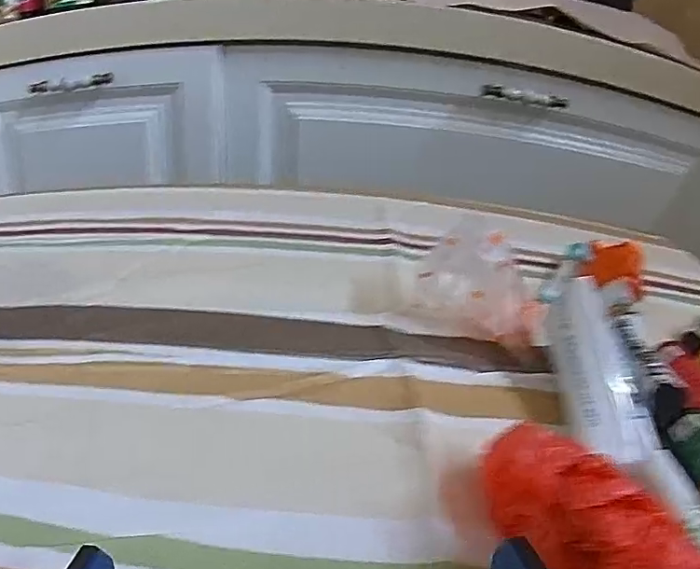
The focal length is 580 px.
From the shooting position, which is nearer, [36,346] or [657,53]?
[36,346]

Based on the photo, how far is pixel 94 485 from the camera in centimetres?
16.9

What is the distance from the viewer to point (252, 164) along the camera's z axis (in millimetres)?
758

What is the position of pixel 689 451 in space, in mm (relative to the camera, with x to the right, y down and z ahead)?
(137, 59, 193)

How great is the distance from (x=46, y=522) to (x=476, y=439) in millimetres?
158

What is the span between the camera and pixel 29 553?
0.459 feet

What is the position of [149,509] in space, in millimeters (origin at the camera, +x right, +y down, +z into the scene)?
(-64, 70, 163)

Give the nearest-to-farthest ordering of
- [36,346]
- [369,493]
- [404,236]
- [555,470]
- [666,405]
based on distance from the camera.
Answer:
[555,470] → [369,493] → [666,405] → [36,346] → [404,236]

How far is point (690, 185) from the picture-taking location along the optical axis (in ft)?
2.55

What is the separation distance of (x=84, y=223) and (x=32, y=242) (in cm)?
4.5

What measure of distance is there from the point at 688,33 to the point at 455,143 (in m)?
0.80

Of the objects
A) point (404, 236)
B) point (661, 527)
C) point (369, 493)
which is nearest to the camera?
point (661, 527)

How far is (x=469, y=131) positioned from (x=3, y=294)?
2.026ft

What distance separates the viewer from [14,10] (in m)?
0.64

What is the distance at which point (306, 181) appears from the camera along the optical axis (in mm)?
772

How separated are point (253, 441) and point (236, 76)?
1.996 ft

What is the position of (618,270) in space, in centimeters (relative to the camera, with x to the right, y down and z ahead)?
(16.1, -1.5, 31.8)

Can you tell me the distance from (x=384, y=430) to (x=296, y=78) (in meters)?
0.60

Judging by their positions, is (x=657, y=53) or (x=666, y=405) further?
(x=657, y=53)

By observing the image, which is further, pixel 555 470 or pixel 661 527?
pixel 555 470

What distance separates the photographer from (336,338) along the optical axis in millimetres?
267

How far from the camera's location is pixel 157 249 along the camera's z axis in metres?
0.35

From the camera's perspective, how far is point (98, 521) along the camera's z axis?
0.16m
